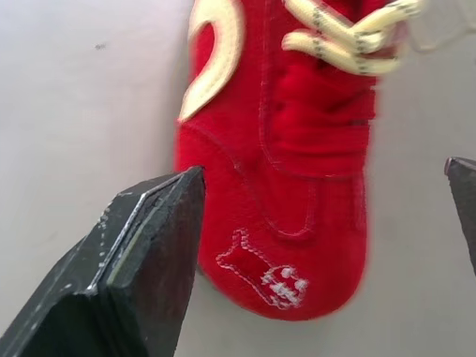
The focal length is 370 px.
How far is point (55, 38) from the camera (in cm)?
13.1
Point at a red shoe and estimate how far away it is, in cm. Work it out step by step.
Location: (286, 146)
Opposite edges: (183, 100), (369, 130)
Size in the image = √((369 − 183)² + (130 − 100)²) = 188 px
Real size ≈ 7.0 cm
Distance from the camera = focal length × real size / size in the image = 370 × 7.0 / 188 = 13.8 cm
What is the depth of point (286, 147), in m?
0.127
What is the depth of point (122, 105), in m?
0.134
